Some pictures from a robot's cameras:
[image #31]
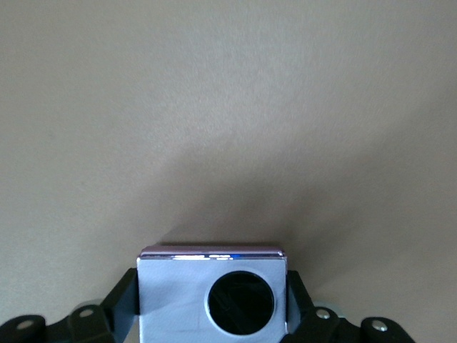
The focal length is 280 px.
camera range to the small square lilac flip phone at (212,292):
13.7 cm.
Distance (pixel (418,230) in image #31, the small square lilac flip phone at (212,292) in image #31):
11.7 cm.
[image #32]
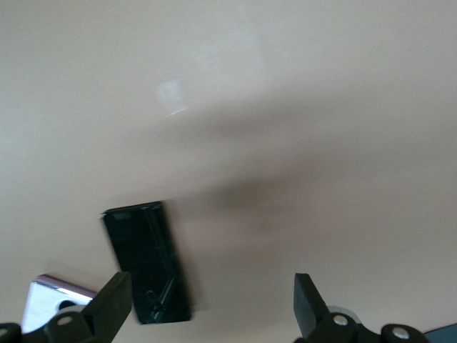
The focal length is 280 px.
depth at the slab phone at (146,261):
32.2 cm.
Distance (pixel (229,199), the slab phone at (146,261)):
12.3 cm.
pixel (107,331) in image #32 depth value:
12.2 cm.
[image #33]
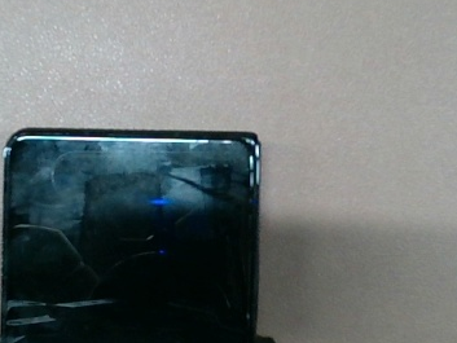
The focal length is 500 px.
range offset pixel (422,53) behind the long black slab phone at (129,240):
2.5 cm.
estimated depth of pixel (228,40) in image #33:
14.8 cm.
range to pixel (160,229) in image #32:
30.8 cm.
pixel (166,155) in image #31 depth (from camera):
15.1 cm.
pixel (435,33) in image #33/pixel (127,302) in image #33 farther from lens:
Pixel (435,33) in image #33.
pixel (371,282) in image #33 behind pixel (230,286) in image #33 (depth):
2.2 cm.
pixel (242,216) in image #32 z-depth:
31.0 cm.
